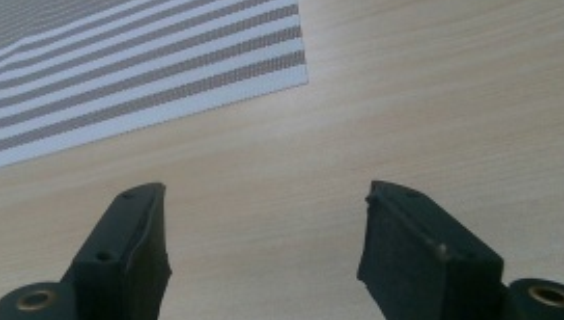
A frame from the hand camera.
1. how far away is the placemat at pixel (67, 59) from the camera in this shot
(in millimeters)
The depth is 305 mm.
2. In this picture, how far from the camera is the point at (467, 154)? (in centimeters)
Roughly 17 cm from the viewpoint.
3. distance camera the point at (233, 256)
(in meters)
I'd estimate 0.16 m.
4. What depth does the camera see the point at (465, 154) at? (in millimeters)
Close to 169 mm.
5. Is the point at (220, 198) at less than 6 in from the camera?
No
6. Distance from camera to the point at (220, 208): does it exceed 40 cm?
No
